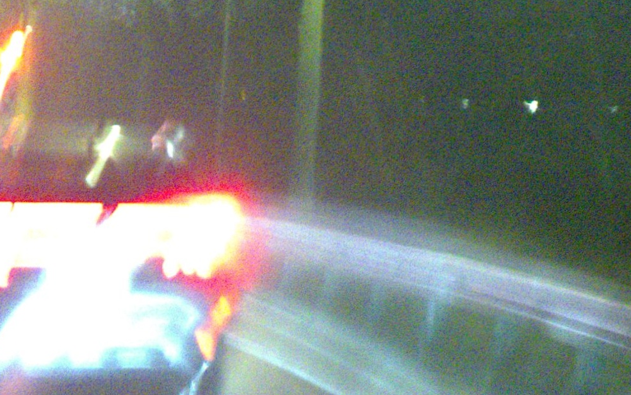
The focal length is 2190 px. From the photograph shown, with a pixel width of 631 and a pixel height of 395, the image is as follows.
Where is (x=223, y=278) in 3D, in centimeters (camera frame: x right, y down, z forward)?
(-52, 46, 1242)

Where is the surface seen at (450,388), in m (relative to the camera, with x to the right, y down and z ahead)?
(0.81, 1.15, 13.31)

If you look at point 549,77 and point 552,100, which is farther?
point 552,100

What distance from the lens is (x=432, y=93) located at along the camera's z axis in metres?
42.8

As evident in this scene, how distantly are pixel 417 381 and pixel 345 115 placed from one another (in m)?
11.9

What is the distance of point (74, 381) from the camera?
12.3 m

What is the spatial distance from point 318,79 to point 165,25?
1228 cm

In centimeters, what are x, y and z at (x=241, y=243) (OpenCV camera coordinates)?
(-43, 26, 1257)

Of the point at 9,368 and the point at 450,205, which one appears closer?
the point at 9,368

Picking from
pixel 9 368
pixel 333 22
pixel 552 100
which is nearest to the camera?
pixel 9 368

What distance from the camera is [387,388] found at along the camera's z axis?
45.1 ft

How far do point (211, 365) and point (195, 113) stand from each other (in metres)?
1.42

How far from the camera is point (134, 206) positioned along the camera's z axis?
40.7 ft

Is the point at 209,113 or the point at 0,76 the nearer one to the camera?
the point at 209,113

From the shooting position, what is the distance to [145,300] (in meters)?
12.4

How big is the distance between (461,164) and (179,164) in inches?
1211

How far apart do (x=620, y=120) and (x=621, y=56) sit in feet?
3.69

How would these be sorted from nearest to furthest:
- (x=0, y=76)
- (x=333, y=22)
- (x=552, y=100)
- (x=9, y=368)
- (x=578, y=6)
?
(x=9, y=368)
(x=333, y=22)
(x=0, y=76)
(x=578, y=6)
(x=552, y=100)

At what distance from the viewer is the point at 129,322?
12.4 meters

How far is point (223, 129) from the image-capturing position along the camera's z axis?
12492mm

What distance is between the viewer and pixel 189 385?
1245cm

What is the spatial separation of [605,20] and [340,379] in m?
25.0

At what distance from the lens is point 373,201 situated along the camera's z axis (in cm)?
5560
